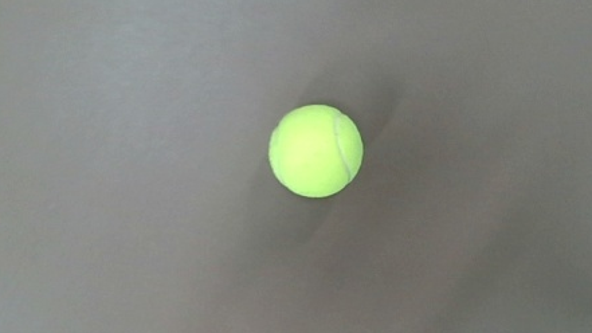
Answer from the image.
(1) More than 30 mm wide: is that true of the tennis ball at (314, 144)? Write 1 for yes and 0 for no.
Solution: 1
